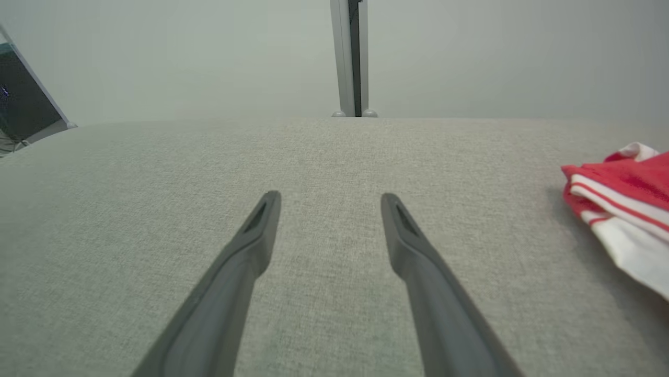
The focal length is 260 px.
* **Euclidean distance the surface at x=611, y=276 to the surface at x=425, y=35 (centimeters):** 52
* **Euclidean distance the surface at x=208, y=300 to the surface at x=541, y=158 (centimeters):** 28
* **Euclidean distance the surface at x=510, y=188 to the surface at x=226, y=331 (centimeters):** 22
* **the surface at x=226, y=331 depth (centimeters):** 6
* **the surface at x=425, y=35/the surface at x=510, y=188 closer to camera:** surface at x=510, y=188
